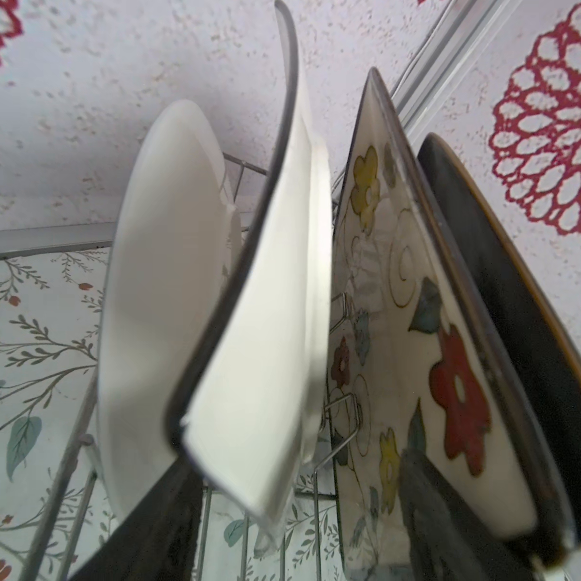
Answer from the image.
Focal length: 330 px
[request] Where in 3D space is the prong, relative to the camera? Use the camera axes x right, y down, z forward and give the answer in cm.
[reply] (3.2, 8.1, 23.7)
